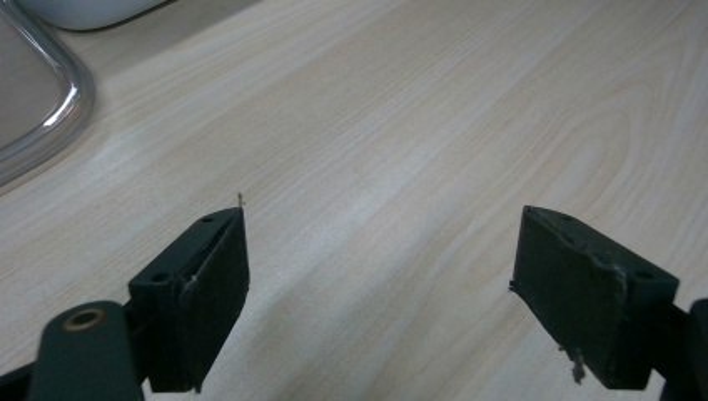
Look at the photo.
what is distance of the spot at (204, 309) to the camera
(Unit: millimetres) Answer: about 70 millimetres
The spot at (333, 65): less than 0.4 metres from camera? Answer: yes
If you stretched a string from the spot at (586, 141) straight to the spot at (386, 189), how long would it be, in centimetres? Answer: about 10.0 centimetres
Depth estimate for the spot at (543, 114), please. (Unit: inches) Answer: about 6.9 inches
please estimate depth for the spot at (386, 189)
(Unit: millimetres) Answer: about 147 millimetres
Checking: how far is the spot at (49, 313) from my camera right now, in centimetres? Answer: about 11.6 centimetres
